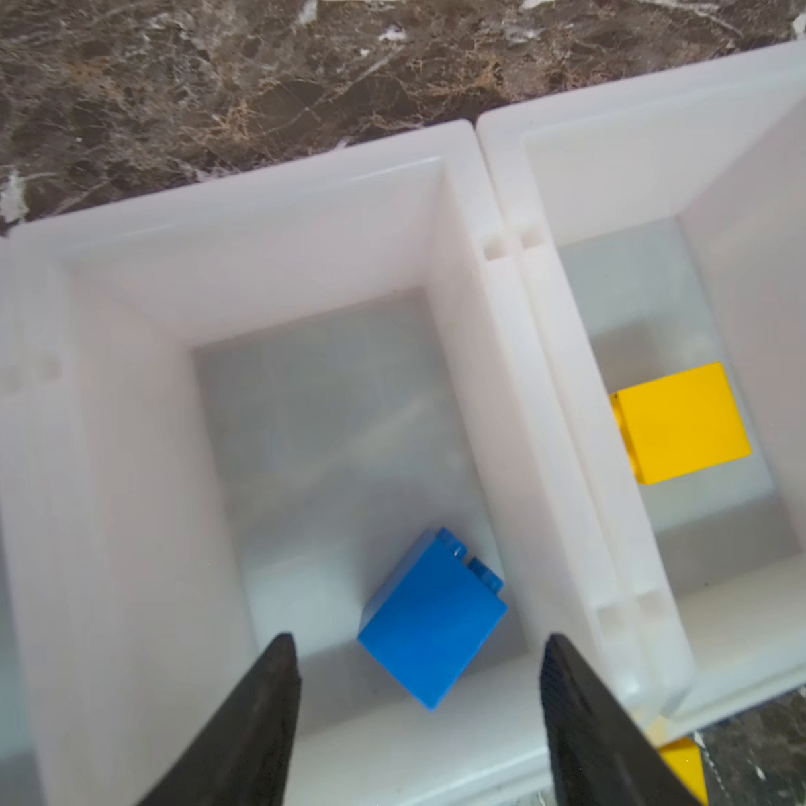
Q1. In the image, to move the yellow brick at [678, 415] to the blue lego at [431, 614], is the direction down or up?
A1. down

Q2. Which direction, right or left, would a robot push the blue lego at [431, 614] to get it to the yellow brick at [678, 415]?
A2. right

